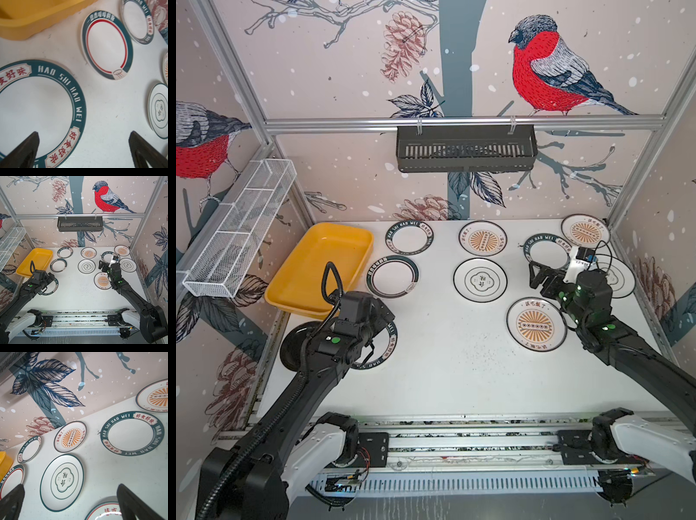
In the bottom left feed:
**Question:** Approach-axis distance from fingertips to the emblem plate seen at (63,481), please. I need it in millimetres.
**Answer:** 170

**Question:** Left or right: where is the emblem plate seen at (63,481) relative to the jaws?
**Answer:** left

